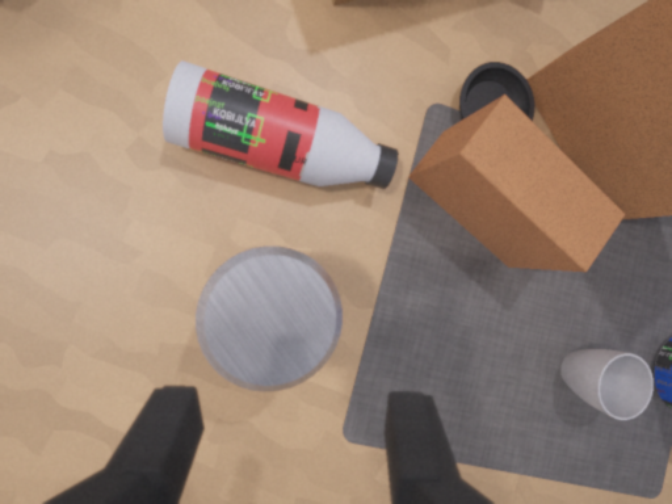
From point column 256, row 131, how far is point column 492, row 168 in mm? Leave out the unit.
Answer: 144
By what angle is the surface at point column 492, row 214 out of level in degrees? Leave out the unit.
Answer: 90
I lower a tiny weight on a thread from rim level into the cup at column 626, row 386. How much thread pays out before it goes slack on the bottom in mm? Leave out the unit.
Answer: 40
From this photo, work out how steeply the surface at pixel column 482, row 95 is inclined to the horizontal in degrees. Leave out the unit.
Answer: 0
